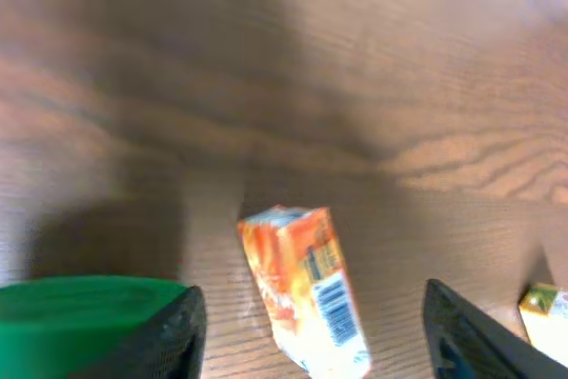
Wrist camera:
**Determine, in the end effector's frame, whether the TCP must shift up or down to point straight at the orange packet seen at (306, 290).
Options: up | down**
down

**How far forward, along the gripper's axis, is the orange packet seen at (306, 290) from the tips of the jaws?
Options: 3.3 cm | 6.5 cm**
3.3 cm

